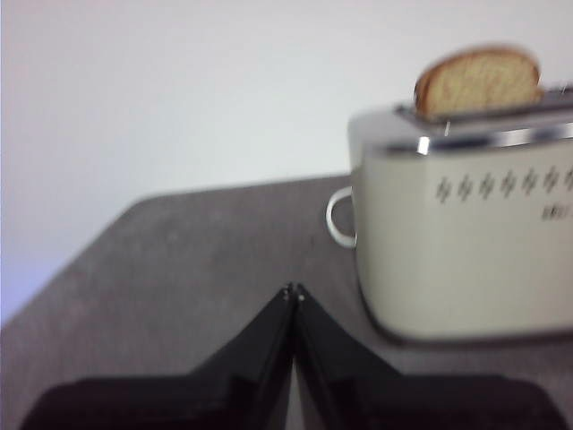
If I'm looking through this camera, how far away is the surface at [462, 117]? (in millimetres) 303
If I'm looking through this camera, how far away is the toaster near [466, 243]? (in millimetres) 287
If I'm looking through this camera, how far away is the surface at [192, 237]? (in millimetres) 616
If I'm looking through this camera, how far away is the surface at [164, 198]? (in millimetres) 799
If I'm looking through this camera, how far away is the surface at [326, 288]? (in millimetres) 453
If I'm looking through this camera, how far away is the surface at [51, 321]? (in millimetres) 465
